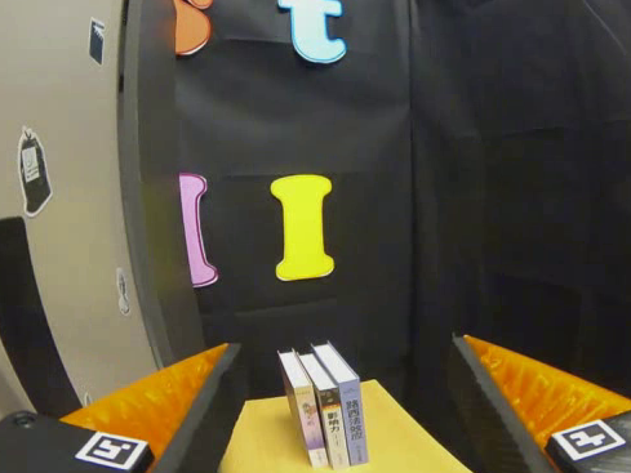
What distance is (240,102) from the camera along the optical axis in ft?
0.844

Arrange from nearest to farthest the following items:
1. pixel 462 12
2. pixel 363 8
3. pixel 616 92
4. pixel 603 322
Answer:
pixel 616 92 → pixel 603 322 → pixel 462 12 → pixel 363 8

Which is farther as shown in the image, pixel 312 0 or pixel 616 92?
pixel 312 0

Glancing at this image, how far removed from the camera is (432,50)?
271mm

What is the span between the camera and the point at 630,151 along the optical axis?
14.4cm

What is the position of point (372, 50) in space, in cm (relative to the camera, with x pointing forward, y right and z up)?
(28.3, 4.3, 15.8)

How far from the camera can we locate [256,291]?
0.922 feet

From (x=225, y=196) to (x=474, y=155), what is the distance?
16.4 cm

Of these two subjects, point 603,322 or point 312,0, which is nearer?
point 603,322

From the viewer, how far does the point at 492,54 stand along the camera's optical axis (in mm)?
215

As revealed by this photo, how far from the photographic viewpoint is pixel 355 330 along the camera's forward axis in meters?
0.309

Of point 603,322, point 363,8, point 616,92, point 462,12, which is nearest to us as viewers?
point 616,92

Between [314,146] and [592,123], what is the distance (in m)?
0.180

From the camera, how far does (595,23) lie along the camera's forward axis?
140 mm

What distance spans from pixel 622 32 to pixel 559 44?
0.041 metres

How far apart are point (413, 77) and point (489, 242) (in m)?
0.157

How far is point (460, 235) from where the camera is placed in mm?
271

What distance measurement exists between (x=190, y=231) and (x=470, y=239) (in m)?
0.182

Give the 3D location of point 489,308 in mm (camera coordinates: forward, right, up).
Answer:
(251, 111, -57)

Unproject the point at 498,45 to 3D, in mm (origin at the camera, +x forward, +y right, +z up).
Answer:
(208, 112, 127)

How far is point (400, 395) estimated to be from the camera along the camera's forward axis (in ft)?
1.112

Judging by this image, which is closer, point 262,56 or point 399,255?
point 262,56

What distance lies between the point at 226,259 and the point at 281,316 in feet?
0.200
